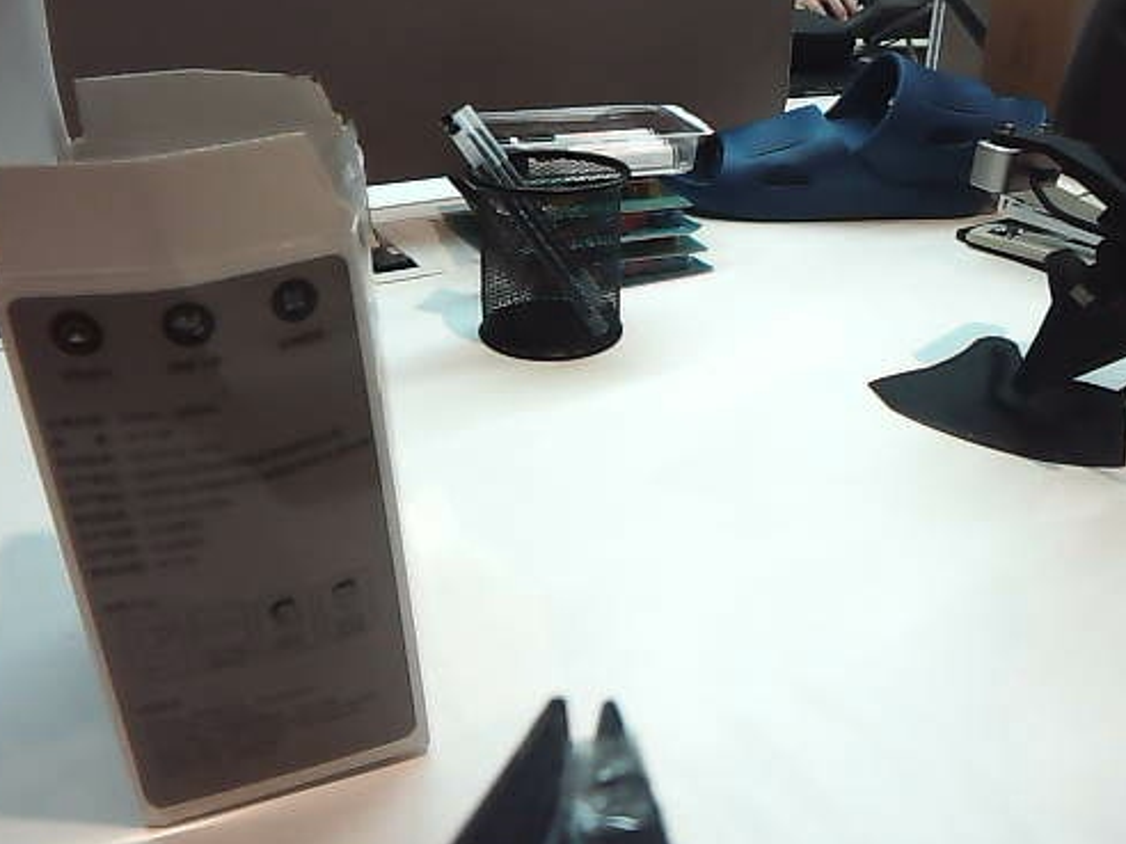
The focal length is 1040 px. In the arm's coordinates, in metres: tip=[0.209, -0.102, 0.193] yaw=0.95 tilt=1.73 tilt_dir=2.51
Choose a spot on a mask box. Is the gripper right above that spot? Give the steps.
Mask box: pixel (202, 504)
Where the gripper would land: below the picture
Offset right in the picture ~ -0.109 m
Offset up in the picture ~ 0.147 m
Picture right, in the arm's axes = (cos(yaw), sin(yaw)) = (cos(0.95), sin(0.95)) = (0.582, 0.813)
Picture up, in the arm's axes = (-sin(yaw), cos(yaw)) = (-0.813, 0.582)
Move = offset right * picture right + offset up * picture up = -0.109 * (0.582, 0.813) + 0.147 * (-0.813, 0.582) = (-0.183, -0.003) m
Target = tip + move = (0.209, -0.102) + (-0.183, -0.003) = (0.026, -0.105) m
Length of the move = sqrt((-0.183)**2 + (-0.003)**2) = 0.183 m
Lined up (within 0.02 m)? 0.183 >= 0.02, so no
